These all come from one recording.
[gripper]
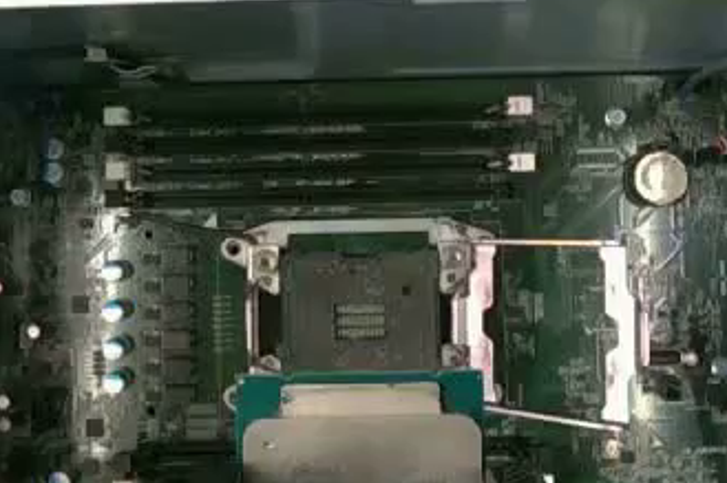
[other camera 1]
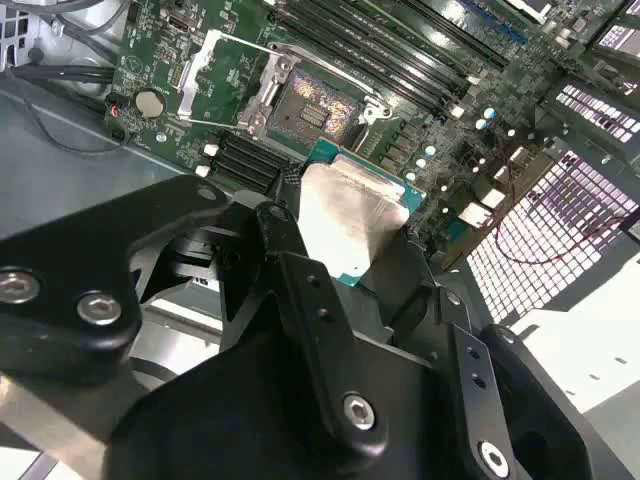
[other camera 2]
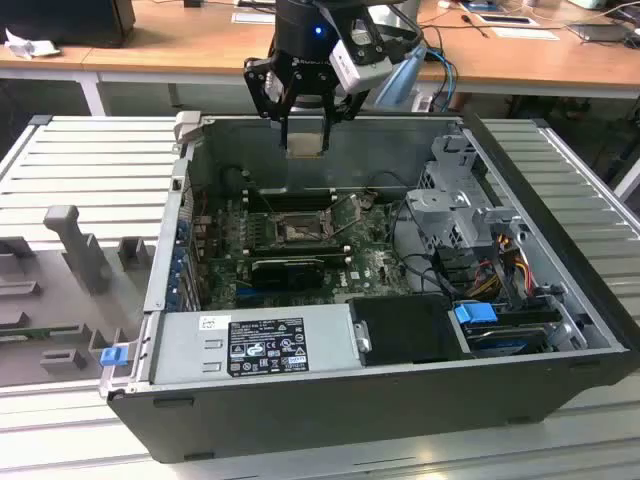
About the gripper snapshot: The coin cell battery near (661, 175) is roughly two centimetres across.
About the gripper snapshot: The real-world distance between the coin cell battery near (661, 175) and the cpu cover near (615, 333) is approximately six centimetres.
